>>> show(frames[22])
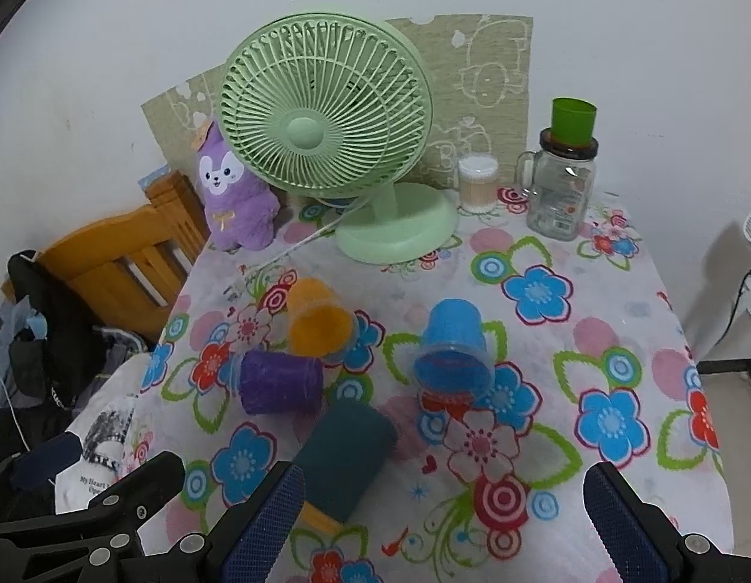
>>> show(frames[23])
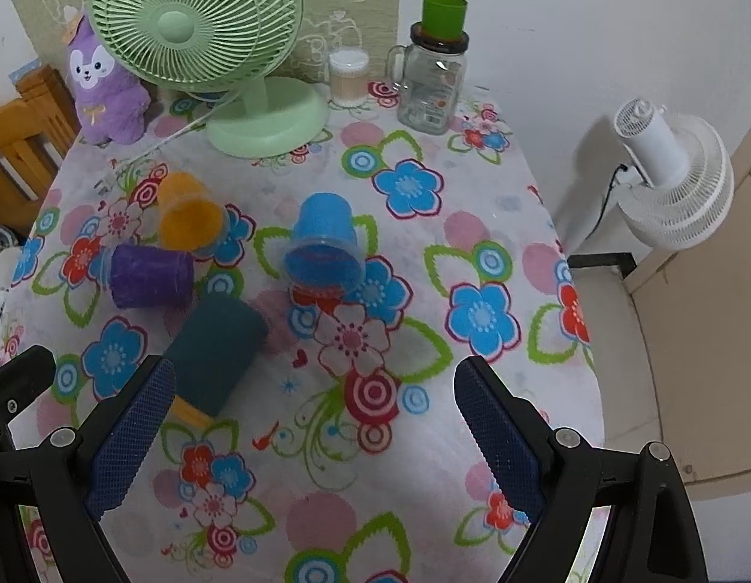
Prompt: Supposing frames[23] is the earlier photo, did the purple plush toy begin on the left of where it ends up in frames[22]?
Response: yes

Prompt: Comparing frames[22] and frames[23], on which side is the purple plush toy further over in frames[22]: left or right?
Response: right

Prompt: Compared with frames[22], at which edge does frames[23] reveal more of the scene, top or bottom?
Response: bottom

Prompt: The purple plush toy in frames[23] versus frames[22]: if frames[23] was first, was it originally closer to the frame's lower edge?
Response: no

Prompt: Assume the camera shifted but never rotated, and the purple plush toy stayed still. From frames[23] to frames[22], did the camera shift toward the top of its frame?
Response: yes

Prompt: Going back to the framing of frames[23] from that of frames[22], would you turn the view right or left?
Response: right

